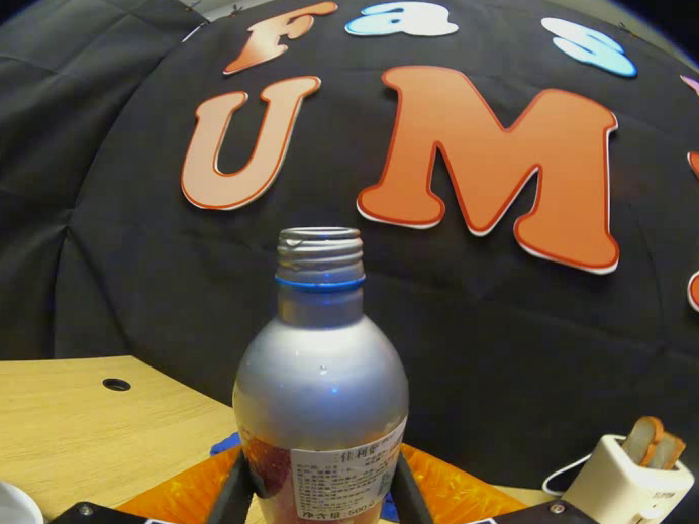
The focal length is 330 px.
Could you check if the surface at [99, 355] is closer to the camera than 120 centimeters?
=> Yes.
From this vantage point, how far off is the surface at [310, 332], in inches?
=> 3.7 inches.
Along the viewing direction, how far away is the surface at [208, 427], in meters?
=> 0.418 meters.
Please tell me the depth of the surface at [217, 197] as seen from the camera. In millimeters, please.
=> 579 millimeters.
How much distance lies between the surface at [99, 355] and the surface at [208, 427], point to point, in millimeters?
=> 571 millimeters.
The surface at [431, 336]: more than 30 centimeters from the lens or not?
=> Yes.
